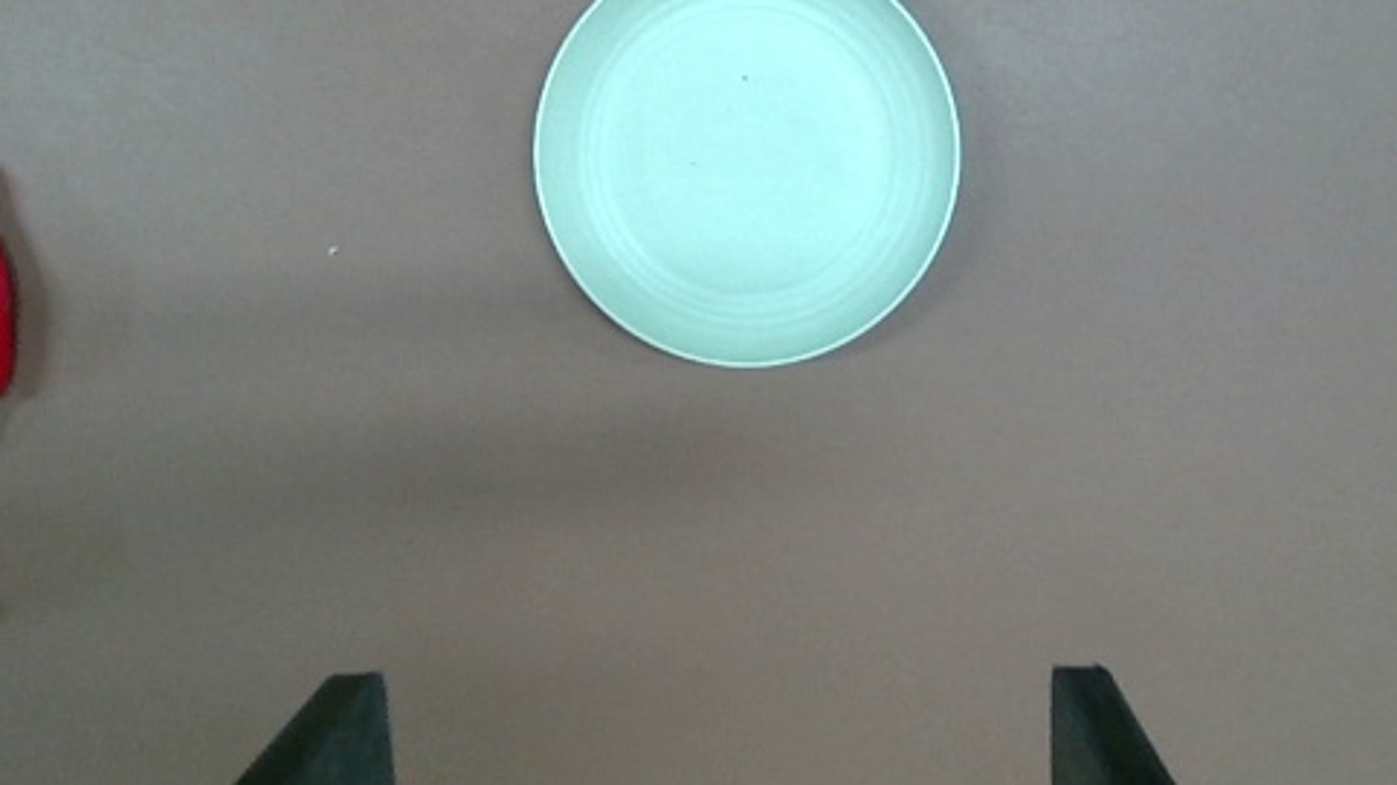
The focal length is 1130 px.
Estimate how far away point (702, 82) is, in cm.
60.6
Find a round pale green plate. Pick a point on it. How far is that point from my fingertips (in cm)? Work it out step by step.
Where the fingertips would meet: pixel (721, 690), depth ≈ 16.4 cm
Round pale green plate: pixel (746, 117), depth ≈ 60.8 cm
Ahead = object depth - fingertip depth = 60.8 - 16.4 = 44.4 cm
Right of the fingertips ≈ -1.6 cm
Down from the fingertips ≈ -14.9 cm
Straight-line distance = √(ahead² + right² + down²) = √(44.4² + (-1.6)² + (-14.9)²) = 46.9 cm
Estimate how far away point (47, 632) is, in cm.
65.9
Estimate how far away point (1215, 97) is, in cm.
60.6
